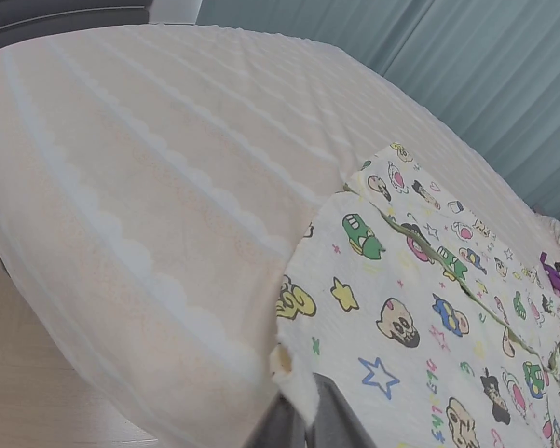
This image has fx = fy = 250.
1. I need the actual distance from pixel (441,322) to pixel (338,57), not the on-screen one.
110.8 centimetres
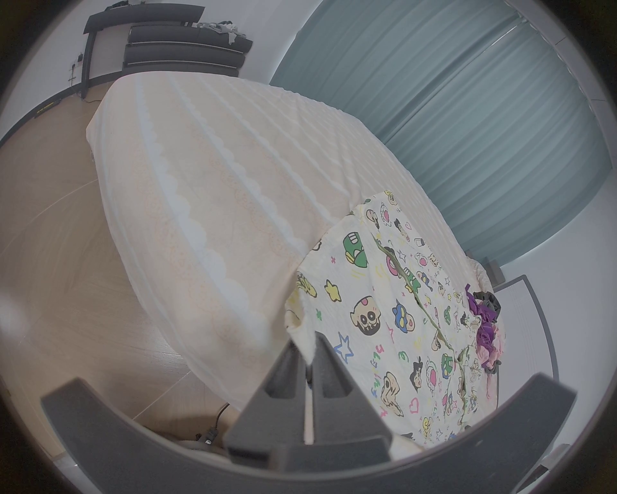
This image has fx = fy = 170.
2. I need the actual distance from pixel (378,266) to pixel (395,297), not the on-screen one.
5.2 centimetres
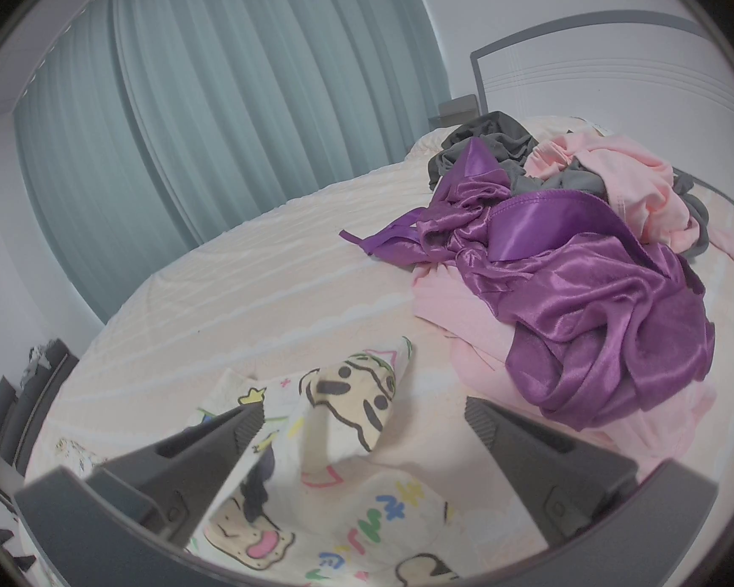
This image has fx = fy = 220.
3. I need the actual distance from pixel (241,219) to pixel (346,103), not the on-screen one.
86.7 centimetres
